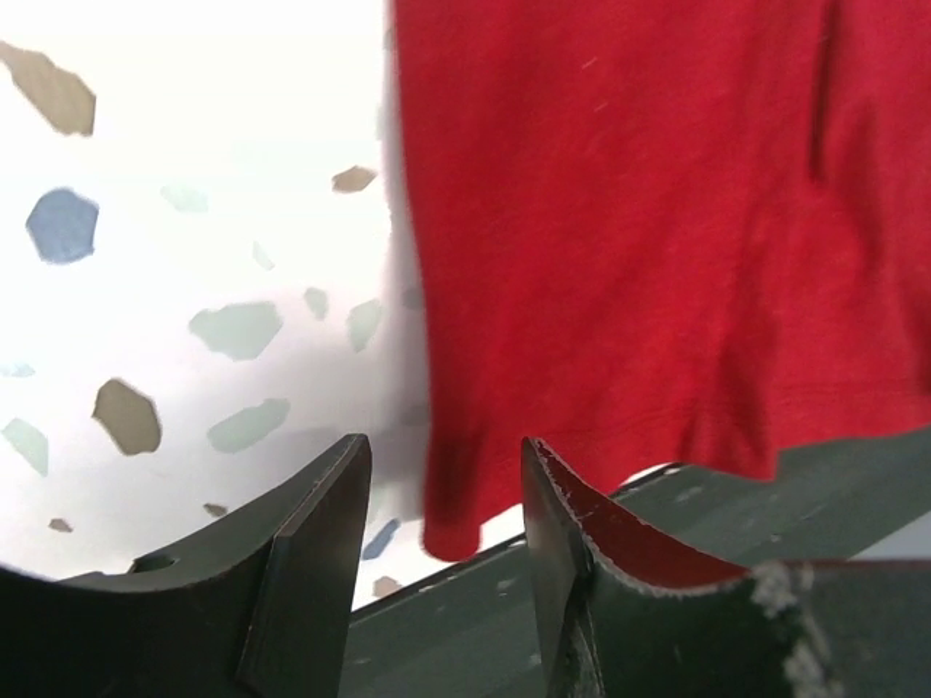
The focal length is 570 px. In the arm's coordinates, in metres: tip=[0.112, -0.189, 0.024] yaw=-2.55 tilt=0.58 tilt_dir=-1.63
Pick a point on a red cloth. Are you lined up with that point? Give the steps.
Red cloth: at (671, 197)
Spot straight below the gripper: (427, 422)
Error right in the image ≈ 0.075 m
Error up in the image ≈ 0.059 m
Image right, in the arm's axes = (cos(yaw), sin(yaw)) = (cos(-2.55), sin(-2.55)) = (-0.830, -0.558)
Image up, in the arm's axes = (-sin(yaw), cos(yaw)) = (0.558, -0.830)
Move = error right × image right + error up × image up = 0.075 × (-0.830, -0.558) + 0.059 × (0.558, -0.830) = (-0.029, -0.091) m
New position = tip + move = (0.112, -0.189) + (-0.029, -0.091) = (0.083, -0.280) m
Distance to move = √((-0.029)² + (-0.091)²) = 0.096 m
Lined up (within 0.02 m)? 0.096 ≥ 0.02, so no
